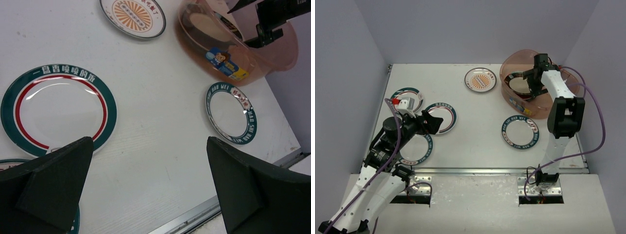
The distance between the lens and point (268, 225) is 7 cm.
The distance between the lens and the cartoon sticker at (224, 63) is 54 cm.
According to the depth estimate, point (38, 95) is 35 cm from the camera.
